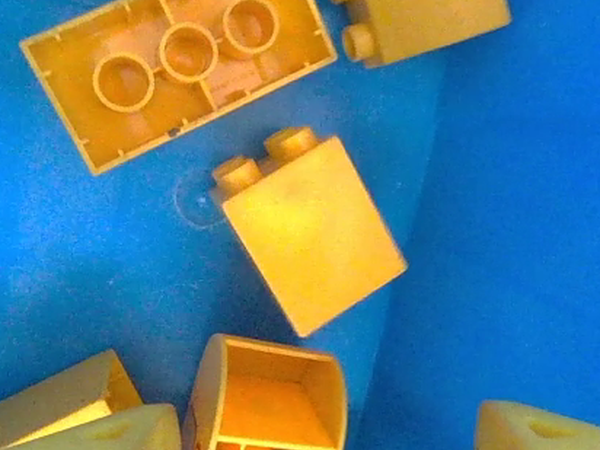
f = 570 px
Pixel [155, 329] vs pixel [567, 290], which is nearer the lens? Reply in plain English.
Pixel [567, 290] is closer to the camera.
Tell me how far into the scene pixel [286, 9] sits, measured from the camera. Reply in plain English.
Estimated at 14.2 centimetres.
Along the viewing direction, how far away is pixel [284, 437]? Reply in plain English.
About 13.3 centimetres.
